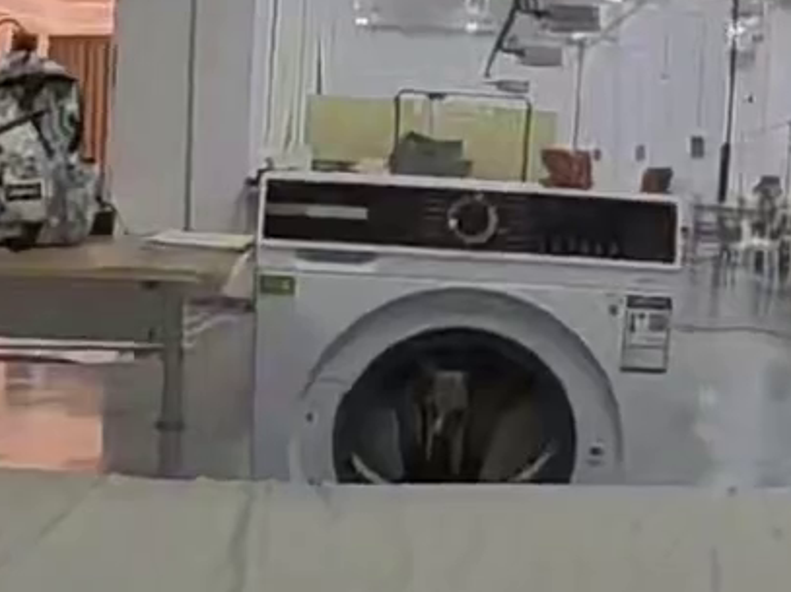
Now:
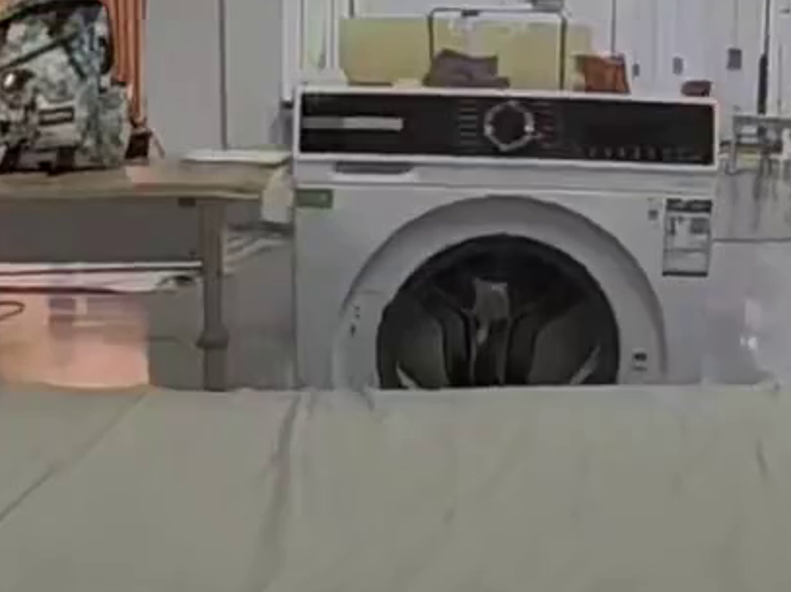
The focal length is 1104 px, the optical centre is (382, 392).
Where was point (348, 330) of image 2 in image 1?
[306, 418]
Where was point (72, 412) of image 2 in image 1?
[29, 495]
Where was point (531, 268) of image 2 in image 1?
[489, 359]
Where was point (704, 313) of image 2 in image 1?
[660, 407]
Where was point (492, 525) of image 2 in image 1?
out of view
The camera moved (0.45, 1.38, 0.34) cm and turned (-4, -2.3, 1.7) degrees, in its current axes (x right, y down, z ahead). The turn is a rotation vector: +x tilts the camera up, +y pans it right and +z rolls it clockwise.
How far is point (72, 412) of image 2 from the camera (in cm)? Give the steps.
In image 1: (29, 495)
Lens distortion: too large to triangulate
Depth ≈ 91.0 cm
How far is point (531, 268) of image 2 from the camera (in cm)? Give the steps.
In image 1: (489, 359)
Lens distortion: small
Corrected for the turn = (489, 359) rotated by (4, 2.3, -1.7) degrees = (532, 277)
Disparity in y = 277 − 268 = 9 px, too small to triangulate
Depth ≈ 159.5 cm
